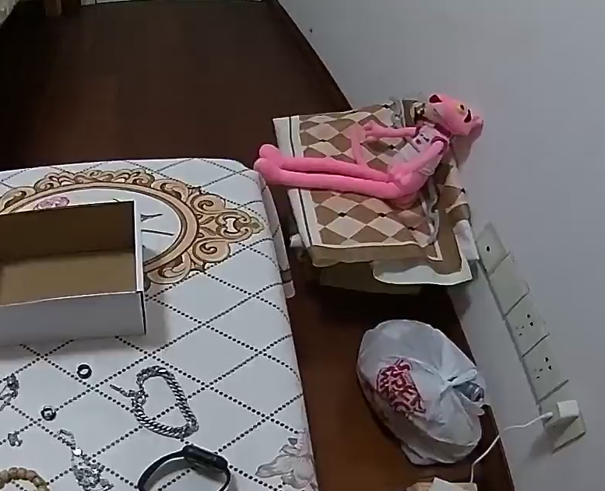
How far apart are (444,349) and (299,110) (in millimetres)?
1061

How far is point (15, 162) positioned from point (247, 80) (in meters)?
0.885

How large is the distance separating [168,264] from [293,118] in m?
0.774

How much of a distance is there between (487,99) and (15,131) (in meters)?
1.341

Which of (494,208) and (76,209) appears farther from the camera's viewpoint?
(494,208)

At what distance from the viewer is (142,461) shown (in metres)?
0.357

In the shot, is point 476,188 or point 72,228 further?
point 476,188

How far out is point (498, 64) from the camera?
845mm

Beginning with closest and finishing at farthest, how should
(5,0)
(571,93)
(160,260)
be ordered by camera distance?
(160,260) < (571,93) < (5,0)

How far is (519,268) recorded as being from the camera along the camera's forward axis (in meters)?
0.834

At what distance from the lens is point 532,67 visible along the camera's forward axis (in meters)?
0.756

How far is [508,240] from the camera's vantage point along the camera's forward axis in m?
0.863

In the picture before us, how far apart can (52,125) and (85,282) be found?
3.796 ft

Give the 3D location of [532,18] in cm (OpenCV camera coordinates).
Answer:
(42.2, -43.0, 72.8)

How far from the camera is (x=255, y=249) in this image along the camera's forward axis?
1.781ft

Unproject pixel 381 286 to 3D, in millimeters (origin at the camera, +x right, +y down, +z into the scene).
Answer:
(162, 80, 983)

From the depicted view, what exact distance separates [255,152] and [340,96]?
411mm

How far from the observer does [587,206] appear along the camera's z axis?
0.670 meters

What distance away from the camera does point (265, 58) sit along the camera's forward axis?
6.247 feet

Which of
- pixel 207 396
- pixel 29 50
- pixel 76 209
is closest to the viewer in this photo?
pixel 207 396

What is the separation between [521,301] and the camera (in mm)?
825

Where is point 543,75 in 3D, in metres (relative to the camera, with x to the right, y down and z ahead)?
(0.425, -0.317, 0.733)

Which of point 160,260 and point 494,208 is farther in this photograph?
point 494,208
